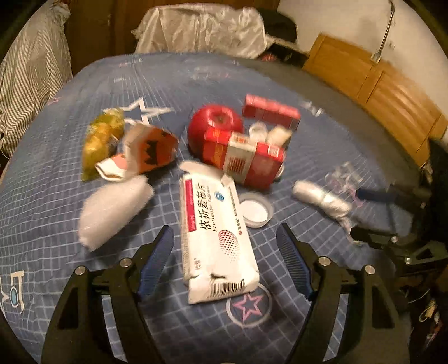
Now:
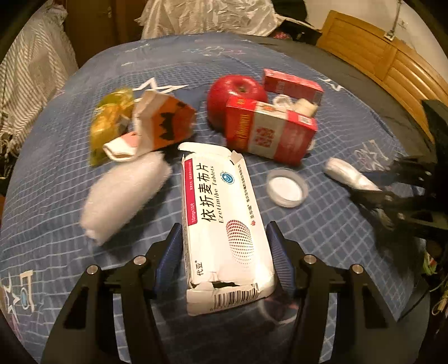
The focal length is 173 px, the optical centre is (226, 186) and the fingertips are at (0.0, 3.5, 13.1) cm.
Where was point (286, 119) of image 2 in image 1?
[255, 151]
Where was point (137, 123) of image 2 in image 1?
[126, 150]
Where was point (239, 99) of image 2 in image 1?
[216, 130]
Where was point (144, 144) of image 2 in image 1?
[131, 168]
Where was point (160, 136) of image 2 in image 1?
[145, 161]
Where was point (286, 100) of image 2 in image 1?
[262, 129]
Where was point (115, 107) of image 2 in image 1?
[106, 128]
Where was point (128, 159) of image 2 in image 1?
[118, 180]
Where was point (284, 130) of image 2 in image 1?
[253, 160]
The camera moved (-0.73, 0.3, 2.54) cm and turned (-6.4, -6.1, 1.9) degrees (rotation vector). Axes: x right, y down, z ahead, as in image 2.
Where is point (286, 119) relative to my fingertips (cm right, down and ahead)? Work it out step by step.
Same point in image 1: (255, 151)
Lens distortion: too large to triangulate
Depth by eye ≈ 14.6 cm
Right of the camera ≈ 5.7 cm
Down from the camera ≈ -6.2 cm
Offset = (right, down, depth) - fingertips = (5.7, -6.2, 14.6) - (0.0, 3.5, 13.1) = (5.7, -9.7, 1.5) cm
Would closing now pinch that exact spot? no
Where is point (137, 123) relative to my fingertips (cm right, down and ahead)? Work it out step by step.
Same point in image 1: (126, 150)
Lens distortion: too large to triangulate
Depth by eye ≈ 11.2 cm
Right of the camera ≈ -6.7 cm
Down from the camera ≈ -4.8 cm
Offset = (right, down, depth) - fingertips = (-6.7, -4.8, 11.2) - (0.0, 3.5, 13.1) = (-6.7, -8.3, -1.9) cm
Would closing now pinch that exact spot? no
